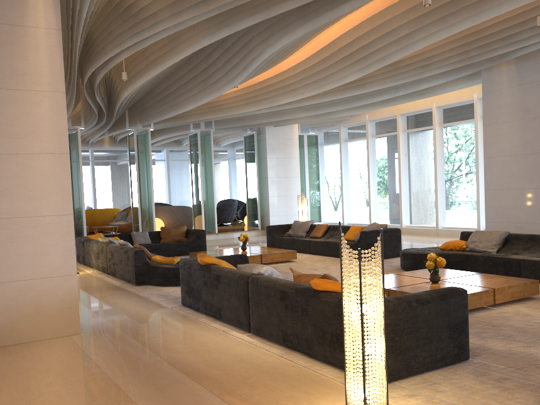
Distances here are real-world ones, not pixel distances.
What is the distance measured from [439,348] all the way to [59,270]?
3791mm

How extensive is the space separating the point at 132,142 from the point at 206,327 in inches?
457

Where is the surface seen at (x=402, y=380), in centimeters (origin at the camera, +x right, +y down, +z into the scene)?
(94, 126, 390)

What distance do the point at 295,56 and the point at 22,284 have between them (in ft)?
24.4

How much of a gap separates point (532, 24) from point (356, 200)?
1045 cm

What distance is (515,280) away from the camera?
6456 millimetres

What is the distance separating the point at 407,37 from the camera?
28.5ft

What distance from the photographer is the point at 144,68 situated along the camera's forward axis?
996 cm

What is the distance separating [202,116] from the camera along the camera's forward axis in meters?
15.6

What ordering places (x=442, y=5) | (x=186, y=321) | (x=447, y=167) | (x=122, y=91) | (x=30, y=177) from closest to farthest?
(x=30, y=177)
(x=186, y=321)
(x=442, y=5)
(x=122, y=91)
(x=447, y=167)

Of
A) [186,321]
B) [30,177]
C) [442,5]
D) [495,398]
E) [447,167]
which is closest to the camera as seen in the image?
[495,398]

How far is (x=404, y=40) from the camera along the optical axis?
876 cm

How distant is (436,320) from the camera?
13.3 feet

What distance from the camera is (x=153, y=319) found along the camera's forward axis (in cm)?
633

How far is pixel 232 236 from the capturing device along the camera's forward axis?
58.1 ft

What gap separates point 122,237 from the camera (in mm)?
12877

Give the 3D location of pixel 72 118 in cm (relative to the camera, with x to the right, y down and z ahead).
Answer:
(-596, -253, 1693)

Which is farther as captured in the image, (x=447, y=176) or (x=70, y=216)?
(x=447, y=176)

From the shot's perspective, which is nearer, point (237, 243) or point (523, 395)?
point (523, 395)

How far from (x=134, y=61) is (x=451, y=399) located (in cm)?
829

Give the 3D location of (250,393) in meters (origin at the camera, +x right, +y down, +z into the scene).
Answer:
(-0.14, 1.33, 3.82)

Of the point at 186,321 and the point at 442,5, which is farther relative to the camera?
the point at 442,5

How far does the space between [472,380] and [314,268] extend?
237 inches
